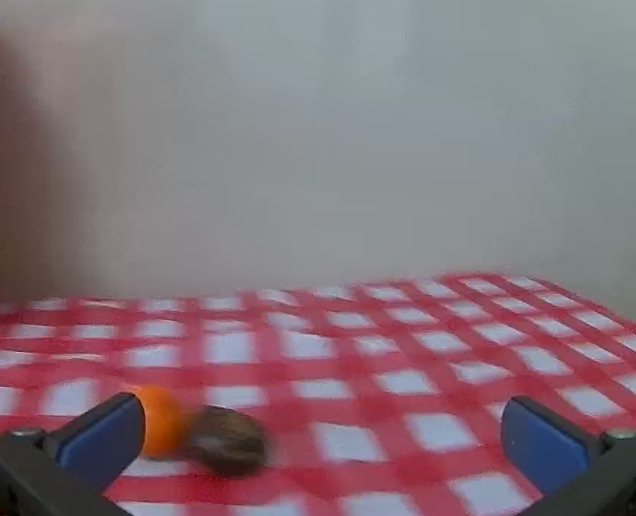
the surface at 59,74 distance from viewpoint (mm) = 474
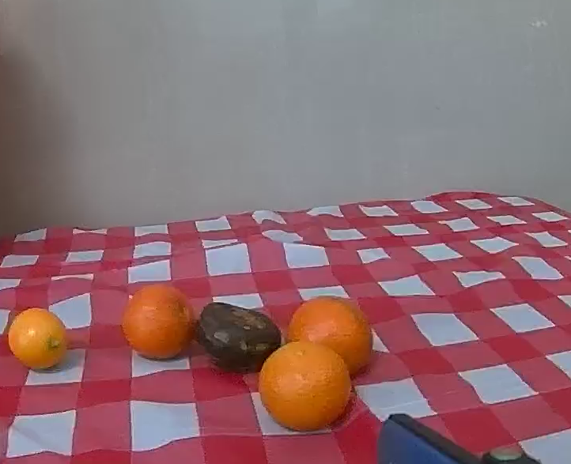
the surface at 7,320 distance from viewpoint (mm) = 348
